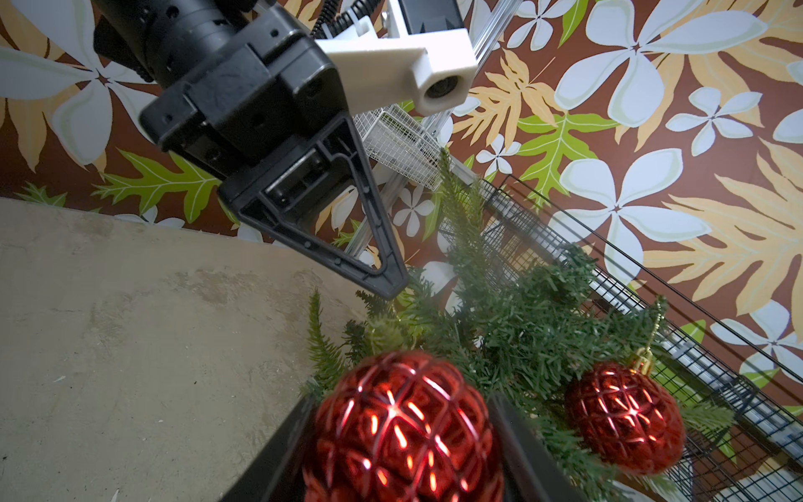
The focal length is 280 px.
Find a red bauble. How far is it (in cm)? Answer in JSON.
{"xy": [405, 441], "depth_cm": 6.3}
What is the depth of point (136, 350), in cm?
35.0
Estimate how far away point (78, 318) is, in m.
0.340
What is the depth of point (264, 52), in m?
0.099
